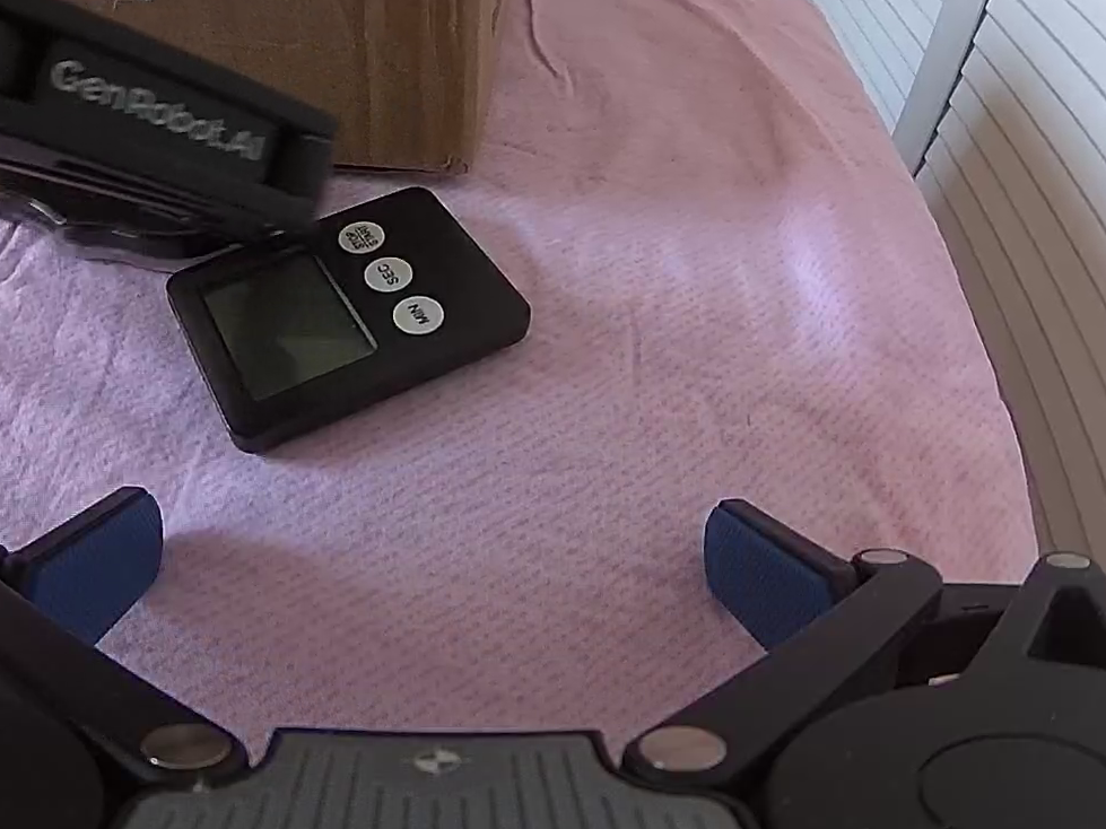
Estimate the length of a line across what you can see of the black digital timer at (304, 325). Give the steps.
Physical span ≈ 6.8 cm
Edge pixels: (202, 370), (481, 250)
Apparent span = √((481 − 202)² + (370 − 250)²) = 304 px
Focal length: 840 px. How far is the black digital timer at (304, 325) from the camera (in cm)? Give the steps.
Depth = focal length × physical span ÷ apparent span = 840 × 6.8 ÷ 304 = 18.8 cm
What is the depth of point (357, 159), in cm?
21.6
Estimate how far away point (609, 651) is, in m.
0.14
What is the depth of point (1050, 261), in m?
0.38
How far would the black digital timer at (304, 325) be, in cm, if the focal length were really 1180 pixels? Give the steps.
Depth = focal length × physical span ÷ apparent span = 1180 × 6.8 ÷ 304 = 26.4 cm
